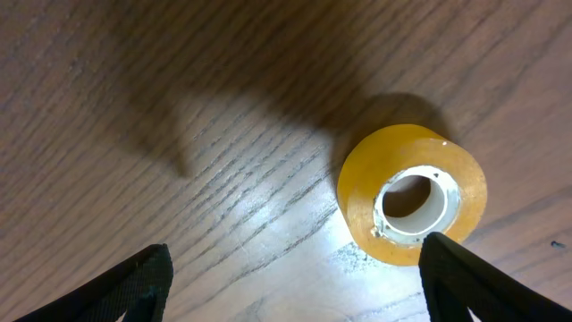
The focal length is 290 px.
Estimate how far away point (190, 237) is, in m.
0.133
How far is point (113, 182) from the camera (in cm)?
12.1
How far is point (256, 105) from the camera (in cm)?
11.1
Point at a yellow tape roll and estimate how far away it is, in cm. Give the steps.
Position in the image: (404, 152)
Edges: (347, 223), (472, 159)
Size in pixels = √((472 - 347)² + (223 - 159)²) = 140 px
Physical size ≈ 5.1 cm
Depth = focal length × physical size / size in pixels = 290 × 5.1 / 140 = 10.6 cm
